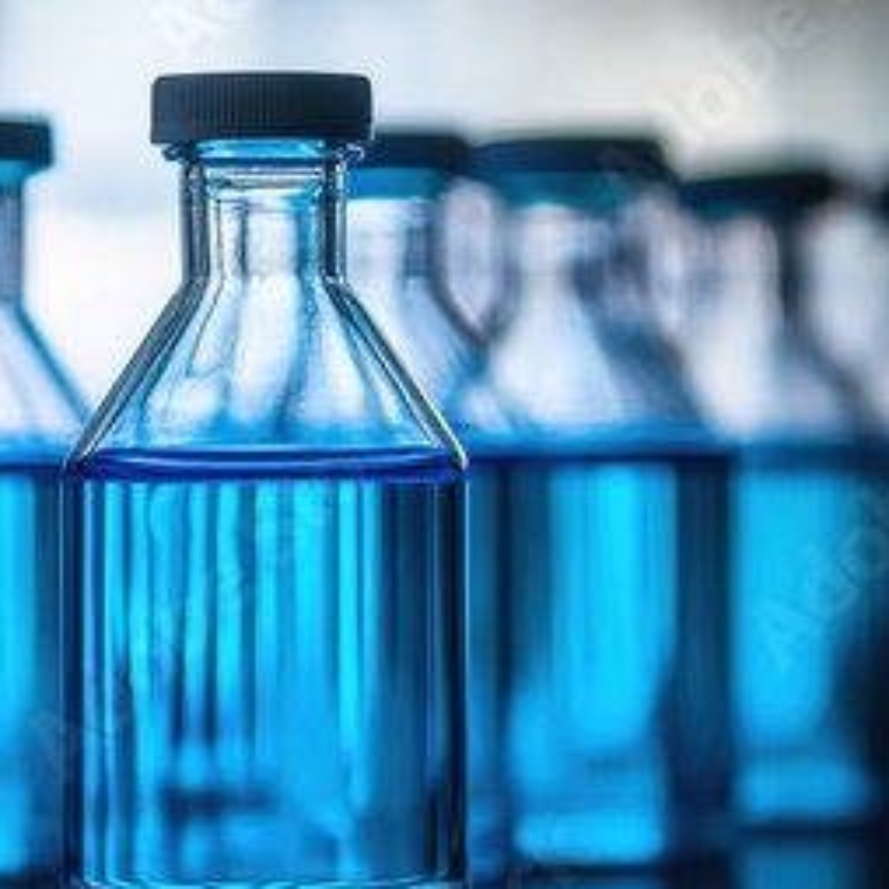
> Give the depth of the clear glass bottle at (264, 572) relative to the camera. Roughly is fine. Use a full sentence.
The distance from the camera to the clear glass bottle at (264, 572) comes out to 82 centimetres.
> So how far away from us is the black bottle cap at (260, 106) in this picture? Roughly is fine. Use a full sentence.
The distance from the camera to the black bottle cap at (260, 106) is 81 centimetres.
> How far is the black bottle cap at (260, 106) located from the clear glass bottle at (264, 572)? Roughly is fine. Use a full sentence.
The distance of the black bottle cap at (260, 106) from the clear glass bottle at (264, 572) is about 9 centimetres.
